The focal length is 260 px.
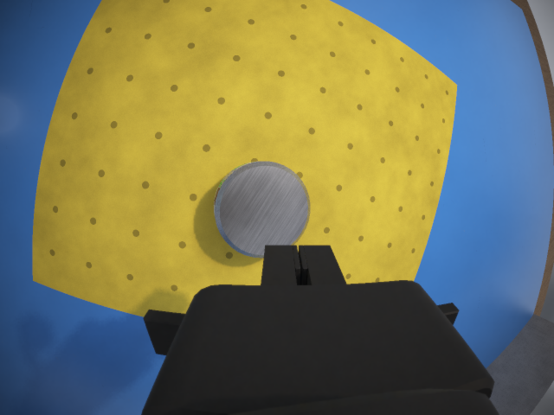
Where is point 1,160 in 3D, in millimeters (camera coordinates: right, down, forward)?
(-301, -52, 168)

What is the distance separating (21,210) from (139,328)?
18.7cm

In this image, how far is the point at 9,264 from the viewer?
0.601ft

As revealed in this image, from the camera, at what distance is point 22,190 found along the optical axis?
0.182m

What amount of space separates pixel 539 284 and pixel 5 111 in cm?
134.4

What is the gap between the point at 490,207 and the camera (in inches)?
14.49

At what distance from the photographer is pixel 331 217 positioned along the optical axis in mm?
277

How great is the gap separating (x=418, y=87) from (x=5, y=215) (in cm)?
52.7

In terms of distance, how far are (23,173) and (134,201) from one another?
14.0cm

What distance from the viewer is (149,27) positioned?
0.196m

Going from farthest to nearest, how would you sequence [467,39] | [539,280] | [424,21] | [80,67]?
[539,280], [467,39], [424,21], [80,67]

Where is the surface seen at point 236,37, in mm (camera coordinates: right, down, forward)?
(-40, -170, 222)

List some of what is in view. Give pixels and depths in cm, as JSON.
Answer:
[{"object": "can", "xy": [261, 207], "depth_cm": 21.9}]

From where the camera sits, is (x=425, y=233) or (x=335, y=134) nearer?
(x=335, y=134)

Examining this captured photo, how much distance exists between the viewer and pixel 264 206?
0.219 meters

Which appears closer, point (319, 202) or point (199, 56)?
point (199, 56)

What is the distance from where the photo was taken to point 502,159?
366 millimetres

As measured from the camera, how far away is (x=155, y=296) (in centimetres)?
23.8
